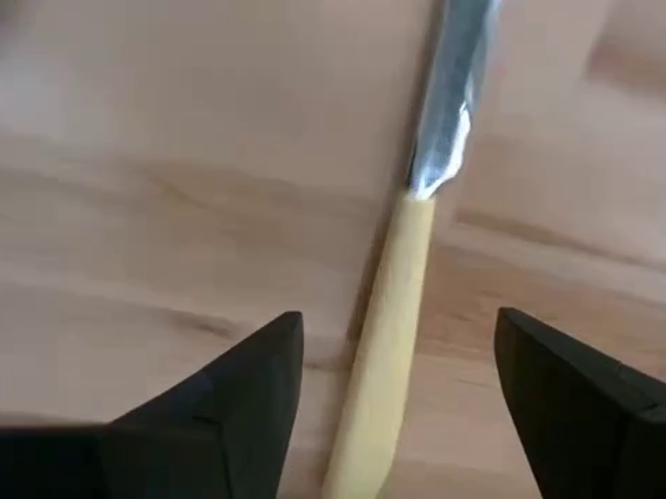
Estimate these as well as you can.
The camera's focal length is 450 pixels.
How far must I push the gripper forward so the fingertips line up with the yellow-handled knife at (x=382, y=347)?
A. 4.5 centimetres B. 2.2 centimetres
B.
